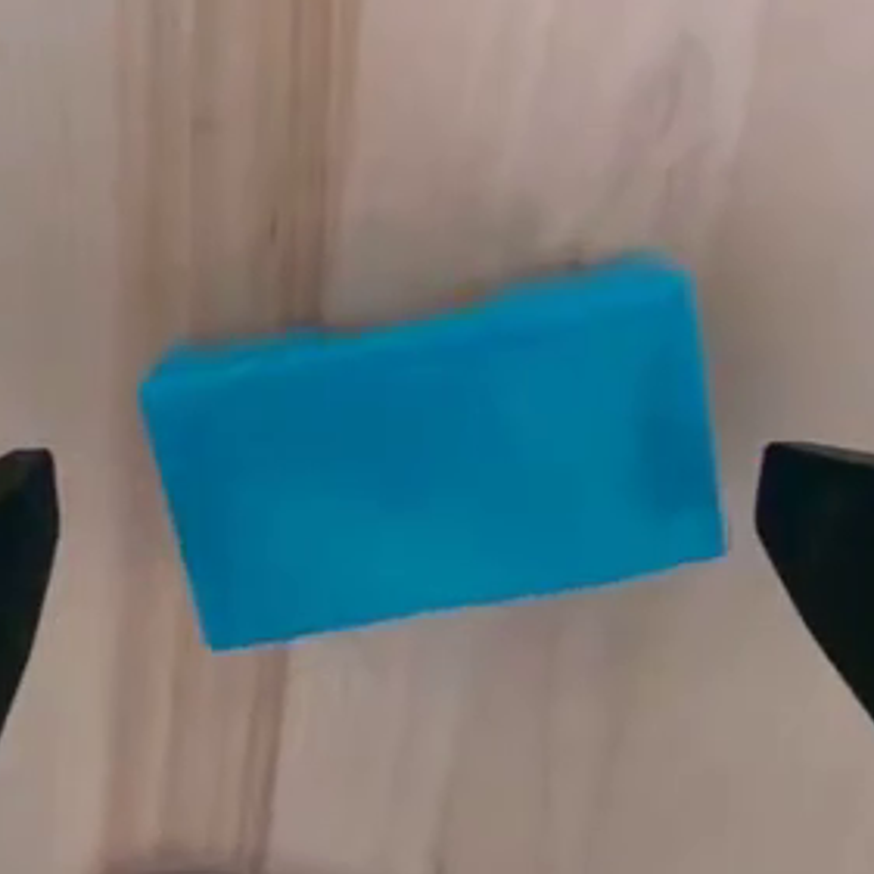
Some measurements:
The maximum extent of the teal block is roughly 6.1 centimetres.
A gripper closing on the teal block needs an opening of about 3.4 centimetres.
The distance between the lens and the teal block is 11.2 centimetres.
